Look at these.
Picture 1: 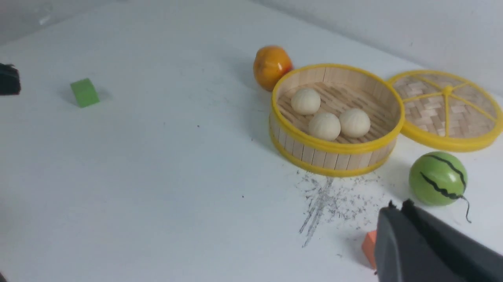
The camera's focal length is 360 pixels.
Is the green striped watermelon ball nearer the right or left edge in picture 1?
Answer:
right
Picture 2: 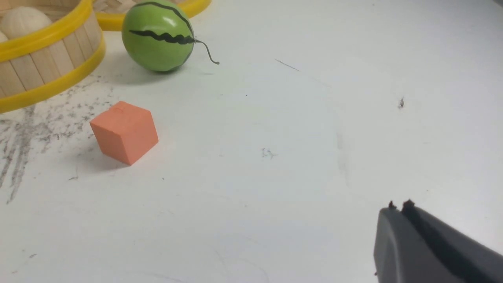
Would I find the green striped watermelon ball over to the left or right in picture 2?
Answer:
left
